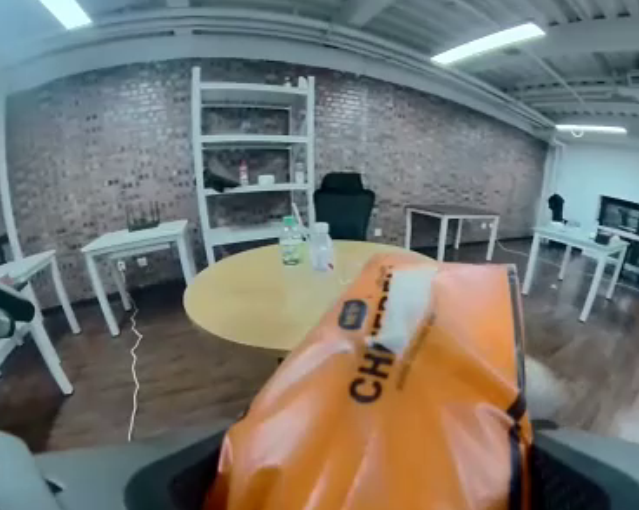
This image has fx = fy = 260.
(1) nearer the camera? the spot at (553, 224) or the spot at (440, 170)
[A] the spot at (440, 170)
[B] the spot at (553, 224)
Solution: B
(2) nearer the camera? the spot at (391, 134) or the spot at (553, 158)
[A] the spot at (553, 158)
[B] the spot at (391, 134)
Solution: B
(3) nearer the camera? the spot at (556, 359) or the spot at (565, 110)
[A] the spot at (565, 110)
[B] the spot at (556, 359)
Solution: B
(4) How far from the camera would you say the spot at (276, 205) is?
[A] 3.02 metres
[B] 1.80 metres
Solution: A
